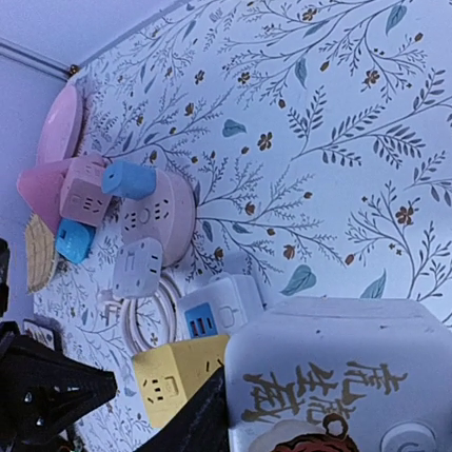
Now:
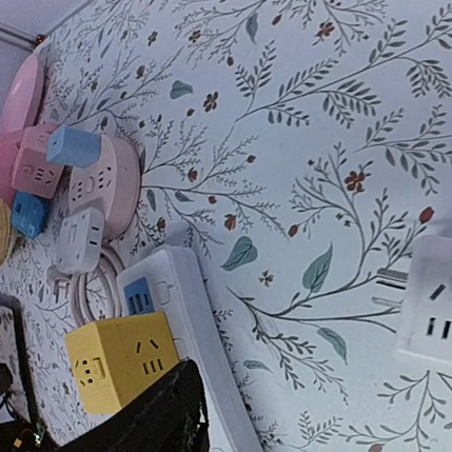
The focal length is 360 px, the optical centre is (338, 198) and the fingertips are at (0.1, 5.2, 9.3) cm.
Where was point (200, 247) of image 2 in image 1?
[259, 274]
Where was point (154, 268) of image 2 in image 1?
[217, 294]
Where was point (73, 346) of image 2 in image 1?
[141, 366]
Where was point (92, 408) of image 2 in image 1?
[159, 423]
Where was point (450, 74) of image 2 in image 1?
out of view
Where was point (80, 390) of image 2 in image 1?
[147, 407]
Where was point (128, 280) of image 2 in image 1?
[189, 305]
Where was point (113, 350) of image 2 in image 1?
[186, 369]
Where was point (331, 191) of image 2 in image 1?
[383, 224]
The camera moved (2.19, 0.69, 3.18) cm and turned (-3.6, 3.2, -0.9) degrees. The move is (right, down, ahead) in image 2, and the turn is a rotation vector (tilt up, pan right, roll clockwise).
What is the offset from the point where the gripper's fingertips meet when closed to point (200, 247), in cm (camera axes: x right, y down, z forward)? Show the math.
In image 1: (259, 274)
Lens distortion: too large to triangulate
Estimated depth ≈ 25.7 cm
Right of the camera ≈ -10.4 cm
Down from the camera ≈ 3.7 cm
From the fingertips = (right, down, depth) − fingertips = (-10.4, 3.7, 25.7) − (0.1, 5.2, 9.3) = (-10.5, -1.5, 16.4) cm
Between the fingers? no
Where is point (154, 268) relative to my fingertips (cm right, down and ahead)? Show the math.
In image 1: (217, 294)
Lens distortion: too large to triangulate
Estimated depth ≈ 23.4 cm
Right of the camera ≈ -13.4 cm
Down from the camera ≈ 5.0 cm
From the fingertips = (right, down, depth) − fingertips = (-13.4, 5.0, 23.4) − (0.1, 5.2, 9.3) = (-13.5, -0.2, 14.1) cm
Between the fingers? no
